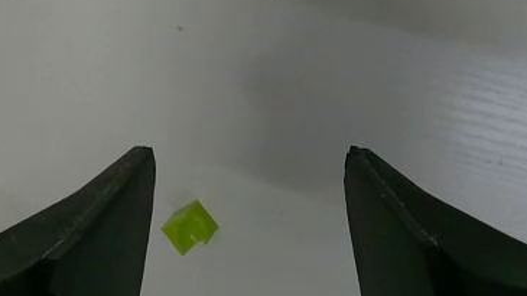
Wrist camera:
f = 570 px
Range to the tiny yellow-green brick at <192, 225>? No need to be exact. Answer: 10 inches.
